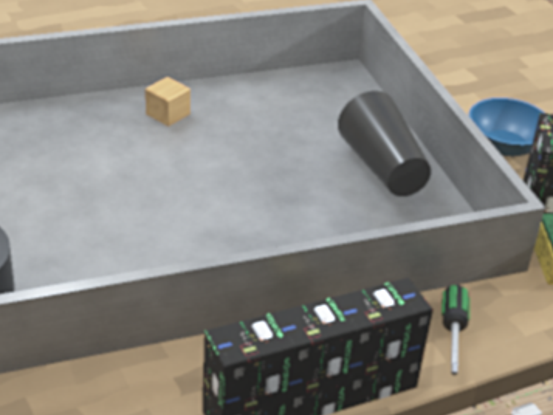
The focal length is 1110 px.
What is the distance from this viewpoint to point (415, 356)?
2.878 feet

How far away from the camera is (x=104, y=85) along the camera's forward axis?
3.996 ft

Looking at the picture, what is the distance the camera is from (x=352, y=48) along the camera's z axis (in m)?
1.298

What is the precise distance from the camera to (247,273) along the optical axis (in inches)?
35.87

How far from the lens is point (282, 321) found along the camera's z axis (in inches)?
32.59

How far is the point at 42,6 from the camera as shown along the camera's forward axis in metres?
1.368

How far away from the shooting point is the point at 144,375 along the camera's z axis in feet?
2.942

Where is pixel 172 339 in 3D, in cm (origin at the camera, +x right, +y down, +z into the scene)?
(-8.7, 11.1, 93.0)

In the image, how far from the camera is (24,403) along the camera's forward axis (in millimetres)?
866

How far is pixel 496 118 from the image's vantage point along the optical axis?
1210 mm

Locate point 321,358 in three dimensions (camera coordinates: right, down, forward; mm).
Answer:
(34, 113, 829)

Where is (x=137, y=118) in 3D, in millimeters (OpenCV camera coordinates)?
(-148, -95, 1183)
